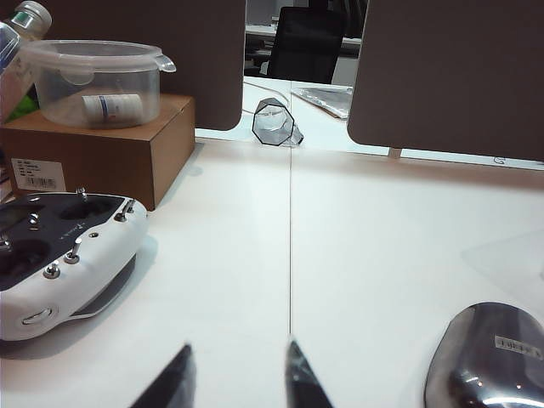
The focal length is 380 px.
**Determine if the white remote controller is positioned left of the end effector. Return a boolean.**
True

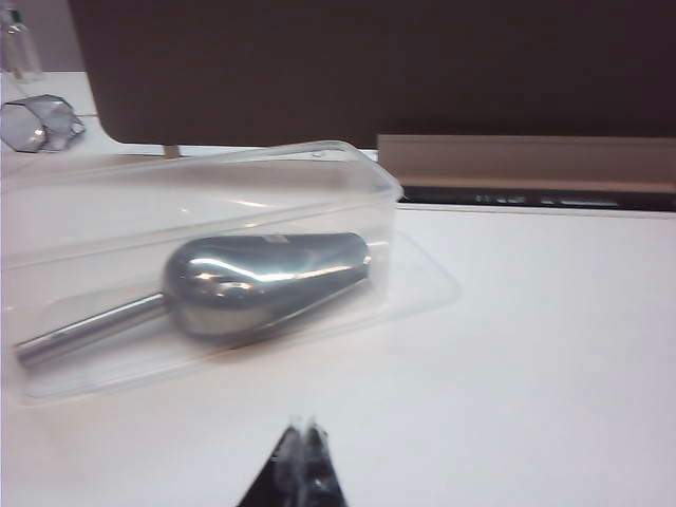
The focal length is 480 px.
**Determine if the scoop at 264,279 is positioned left of the end effector. Return a boolean.**
True

